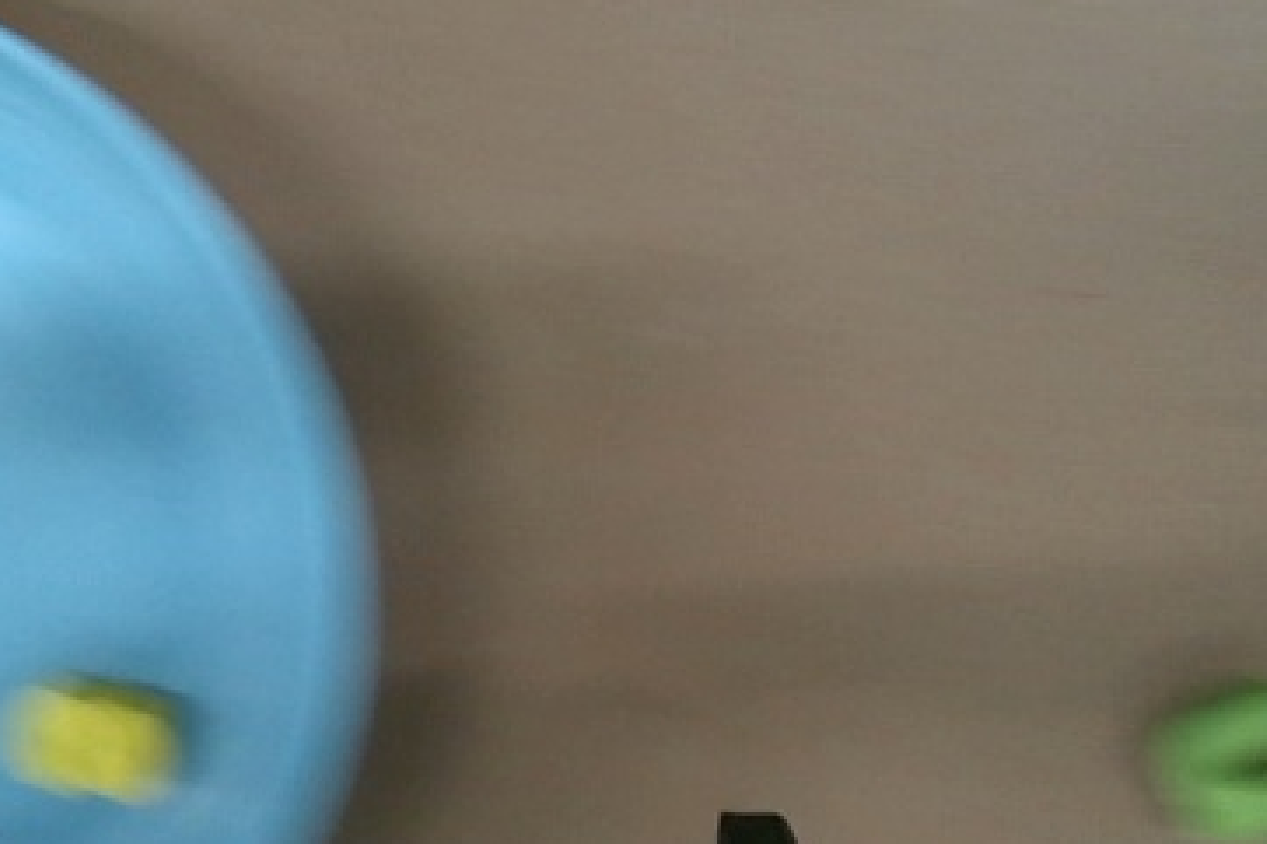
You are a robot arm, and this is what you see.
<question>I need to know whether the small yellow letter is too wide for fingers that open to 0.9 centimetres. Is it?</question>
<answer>Yes.</answer>
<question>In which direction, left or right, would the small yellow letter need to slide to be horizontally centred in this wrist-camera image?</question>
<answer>right</answer>
